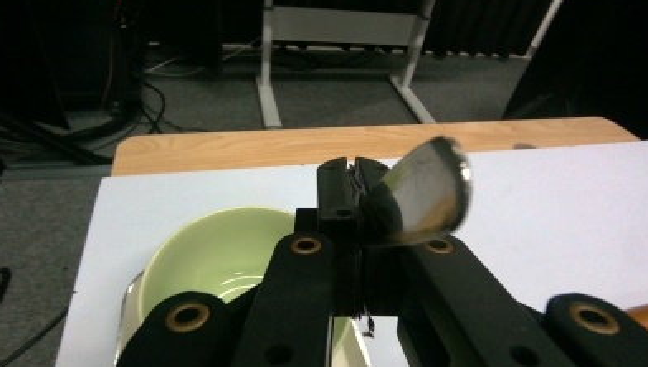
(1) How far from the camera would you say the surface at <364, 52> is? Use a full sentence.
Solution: The distance between the lens and the surface at <364, 52> is 226 cm.
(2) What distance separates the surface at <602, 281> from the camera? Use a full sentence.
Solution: The surface at <602, 281> appears at a camera distance of 34 cm.
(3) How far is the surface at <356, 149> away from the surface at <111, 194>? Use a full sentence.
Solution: The surface at <111, 194> lies at a distance from the surface at <356, 149> of about 28 cm.
